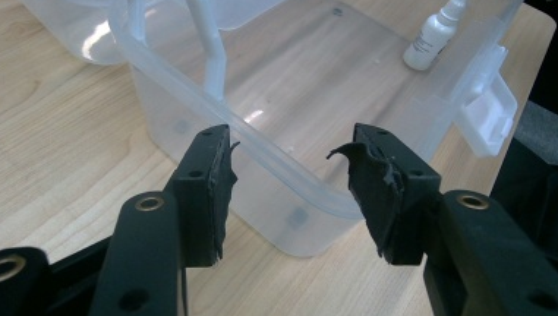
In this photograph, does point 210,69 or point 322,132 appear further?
point 322,132

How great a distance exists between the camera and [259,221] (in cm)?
21.2

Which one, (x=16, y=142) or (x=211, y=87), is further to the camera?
(x=16, y=142)

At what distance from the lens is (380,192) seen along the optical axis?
0.292 ft

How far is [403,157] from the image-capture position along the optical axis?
88mm

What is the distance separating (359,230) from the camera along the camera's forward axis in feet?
0.794

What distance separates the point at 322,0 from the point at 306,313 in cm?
36.0

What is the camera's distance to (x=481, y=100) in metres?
0.234

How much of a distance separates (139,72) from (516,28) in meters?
0.516

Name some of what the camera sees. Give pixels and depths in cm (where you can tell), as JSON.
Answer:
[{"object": "small white dropper bottle", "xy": [434, 35], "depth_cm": 32.0}, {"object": "clear plastic storage box", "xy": [267, 104]}, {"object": "white plastic latch", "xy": [488, 114], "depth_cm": 23.6}]

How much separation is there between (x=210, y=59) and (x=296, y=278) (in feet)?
0.495

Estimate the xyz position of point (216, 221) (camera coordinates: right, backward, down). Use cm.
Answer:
(-1.6, -8.2, 1.7)

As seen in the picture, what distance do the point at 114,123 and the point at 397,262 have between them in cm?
23.8

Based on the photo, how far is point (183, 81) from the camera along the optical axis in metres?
0.152

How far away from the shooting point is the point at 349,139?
11.33 inches

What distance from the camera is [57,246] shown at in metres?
0.196

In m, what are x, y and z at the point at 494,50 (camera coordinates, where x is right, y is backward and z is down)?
(0.148, -0.221, -0.074)

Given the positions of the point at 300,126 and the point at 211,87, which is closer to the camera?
the point at 211,87
